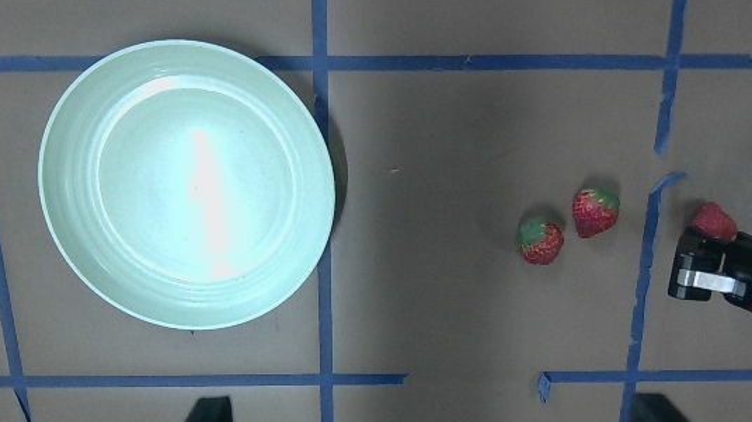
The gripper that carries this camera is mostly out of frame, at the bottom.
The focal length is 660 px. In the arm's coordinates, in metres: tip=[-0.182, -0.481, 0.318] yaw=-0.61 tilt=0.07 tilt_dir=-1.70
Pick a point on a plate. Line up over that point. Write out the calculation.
Plate: pixel (184, 173)
Where the gripper would land: (392, 186)
Error right in the image: about -0.144 m
Error up in the image: about 0.013 m
Image right, in the arm's axes = (cos(yaw), sin(yaw)) = (cos(-0.61), sin(-0.61)) = (0.820, -0.573)
Image up, in the arm's axes = (-sin(yaw), cos(yaw)) = (0.573, 0.820)
Move = error right * image right + error up * image up = -0.144 * (0.820, -0.573) + 0.013 * (0.573, 0.820) = (-0.111, 0.093) m
Target = tip + move = (-0.182, -0.481) + (-0.111, 0.093) = (-0.293, -0.388) m
Length of the move = sqrt((-0.111)^2 + 0.093^2) = 0.145 m
Already lined up (within 0.02 m)? 0.145 >= 0.02, so no
